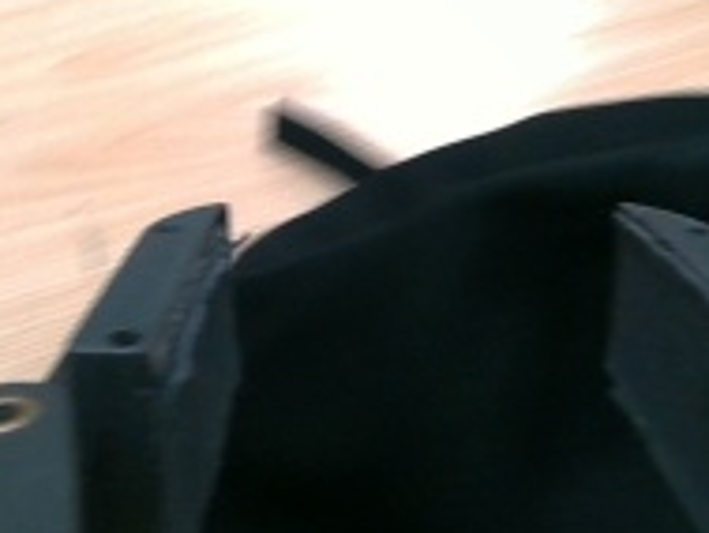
If I'm looking through this camera, how far away is the surface at (x=609, y=50)? Roughly is fine. Approximately 33 cm.
Is the separation between the surface at (x=20, y=167) and the camera under 10 cm? Yes or no? no
From where this photo was taken, how far away is the surface at (x=185, y=422)? Roughly is fine. The surface at (x=185, y=422) sits about 8 cm away.
How much distance separates the camera from the surface at (x=628, y=478)? Roughly is fine. Around 20 cm.
